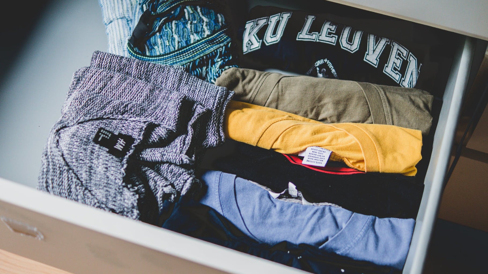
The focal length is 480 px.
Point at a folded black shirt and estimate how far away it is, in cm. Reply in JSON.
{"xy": [347, 48], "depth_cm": 73.4}
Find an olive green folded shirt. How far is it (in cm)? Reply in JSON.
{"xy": [331, 98], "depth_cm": 68.5}
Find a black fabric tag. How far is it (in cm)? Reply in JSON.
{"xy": [113, 142], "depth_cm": 61.0}
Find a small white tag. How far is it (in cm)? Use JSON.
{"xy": [315, 156], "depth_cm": 64.2}
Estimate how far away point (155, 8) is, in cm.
75.7
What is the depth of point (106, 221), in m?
0.48
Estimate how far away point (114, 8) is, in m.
0.80
